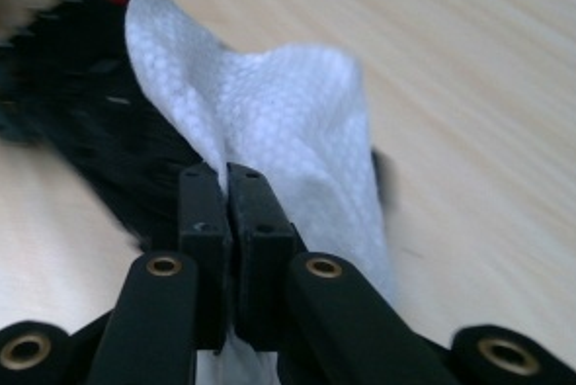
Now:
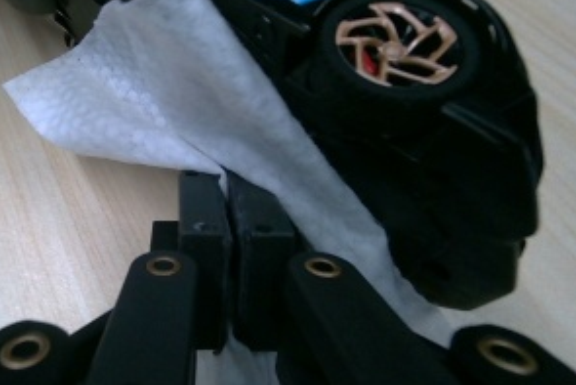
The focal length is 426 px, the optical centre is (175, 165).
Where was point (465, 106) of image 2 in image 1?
moved
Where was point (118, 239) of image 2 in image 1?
[109, 275]
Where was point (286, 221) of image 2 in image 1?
on the gripper
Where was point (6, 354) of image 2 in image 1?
on the gripper
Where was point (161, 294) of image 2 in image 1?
on the gripper
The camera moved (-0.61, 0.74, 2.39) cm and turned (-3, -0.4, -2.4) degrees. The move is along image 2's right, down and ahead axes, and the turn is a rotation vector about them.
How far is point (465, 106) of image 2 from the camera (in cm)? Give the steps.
In image 1: it moved, so can't triangulate
Depth ≈ 6.6 cm
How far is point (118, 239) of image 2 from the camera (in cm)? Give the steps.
In image 1: (109, 275)
Lens distortion: small
With the camera's turn undone = (109, 275) rotated by (3, 0.4, 2.4) degrees = (109, 249)
Shift in y = 249 - 239 = 10 px
Pixels from centre = 249 - 165 = 84 px
Depth = (focal length * move down - pixels from centre * move ahead) / shift = (426 * 0.74 - 84 * 2.39) / 10 = (315.24 - 200.76) / 10 = 114.48 / 10 = 11.4 cm
